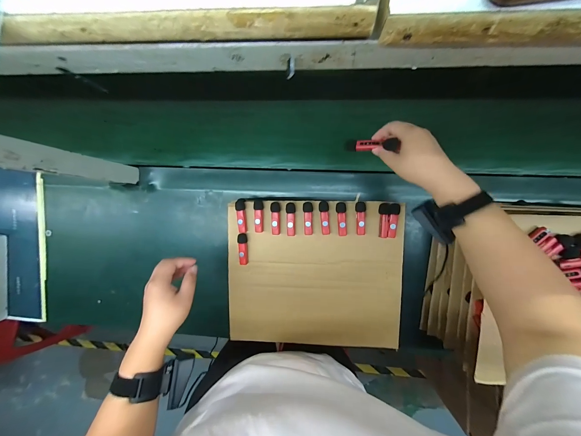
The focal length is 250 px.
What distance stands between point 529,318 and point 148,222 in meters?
0.71

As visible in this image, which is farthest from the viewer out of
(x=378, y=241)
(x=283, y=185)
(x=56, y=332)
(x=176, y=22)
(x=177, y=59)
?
(x=56, y=332)

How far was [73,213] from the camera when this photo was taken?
62.4 cm

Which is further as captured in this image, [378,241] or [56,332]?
[56,332]

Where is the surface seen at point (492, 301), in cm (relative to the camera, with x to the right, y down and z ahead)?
(25.1, 10.5, 30.9)

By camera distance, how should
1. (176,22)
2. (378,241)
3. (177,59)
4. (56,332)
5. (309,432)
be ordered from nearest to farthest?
(176,22) < (177,59) < (309,432) < (378,241) < (56,332)

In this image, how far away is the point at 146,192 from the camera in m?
0.59

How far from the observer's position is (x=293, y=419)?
24.6cm

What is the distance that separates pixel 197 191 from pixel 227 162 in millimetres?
98

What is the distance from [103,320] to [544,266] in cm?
192.2

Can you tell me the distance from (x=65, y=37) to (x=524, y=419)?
1.358 ft

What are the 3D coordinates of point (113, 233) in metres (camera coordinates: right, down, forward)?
(-0.448, 0.040, 0.628)

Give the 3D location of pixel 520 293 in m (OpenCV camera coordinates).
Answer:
(0.260, 0.086, 0.281)

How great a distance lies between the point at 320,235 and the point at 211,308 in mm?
332

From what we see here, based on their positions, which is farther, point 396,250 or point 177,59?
point 396,250

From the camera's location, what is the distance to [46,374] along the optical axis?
149.5 centimetres

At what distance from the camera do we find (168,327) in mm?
366

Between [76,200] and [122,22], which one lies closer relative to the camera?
[122,22]

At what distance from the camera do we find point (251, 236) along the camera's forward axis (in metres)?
0.51

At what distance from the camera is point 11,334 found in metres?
1.04

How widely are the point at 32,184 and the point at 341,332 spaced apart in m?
0.83

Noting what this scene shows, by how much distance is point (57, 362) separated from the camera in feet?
4.97

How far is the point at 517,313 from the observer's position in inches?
11.10
